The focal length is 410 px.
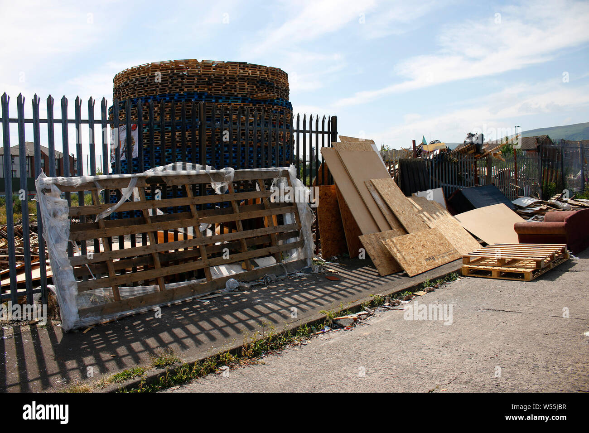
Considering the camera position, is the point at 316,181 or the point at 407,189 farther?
the point at 407,189

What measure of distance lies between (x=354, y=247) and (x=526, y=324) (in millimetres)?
4197

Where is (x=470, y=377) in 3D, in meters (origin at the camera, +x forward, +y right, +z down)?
(3.52, 1.52, 1.40)

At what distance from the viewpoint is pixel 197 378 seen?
378cm

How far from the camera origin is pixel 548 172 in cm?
1952

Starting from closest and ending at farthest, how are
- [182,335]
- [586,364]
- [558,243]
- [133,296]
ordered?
[586,364] → [182,335] → [133,296] → [558,243]

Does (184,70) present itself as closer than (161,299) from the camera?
No

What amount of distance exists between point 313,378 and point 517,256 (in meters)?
5.59

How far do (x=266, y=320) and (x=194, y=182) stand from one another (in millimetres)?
2530

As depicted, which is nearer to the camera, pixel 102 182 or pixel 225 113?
pixel 102 182

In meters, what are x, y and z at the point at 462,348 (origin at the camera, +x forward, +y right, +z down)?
(4.16, 1.73, 1.36)

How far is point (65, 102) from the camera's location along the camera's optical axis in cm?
564

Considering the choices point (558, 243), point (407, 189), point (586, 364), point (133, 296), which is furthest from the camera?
point (407, 189)

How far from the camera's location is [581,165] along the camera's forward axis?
22125 mm

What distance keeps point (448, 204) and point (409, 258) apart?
5.78m

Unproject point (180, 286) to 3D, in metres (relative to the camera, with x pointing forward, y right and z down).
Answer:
(6.27, -1.77, 1.07)

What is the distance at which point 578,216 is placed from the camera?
369 inches

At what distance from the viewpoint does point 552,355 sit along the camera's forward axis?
3889 mm

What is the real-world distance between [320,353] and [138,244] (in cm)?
499

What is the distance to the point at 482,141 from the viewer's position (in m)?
14.5

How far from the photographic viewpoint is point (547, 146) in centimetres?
1947

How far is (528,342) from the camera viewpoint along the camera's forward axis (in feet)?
14.0

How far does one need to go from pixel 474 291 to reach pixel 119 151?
19.7 ft
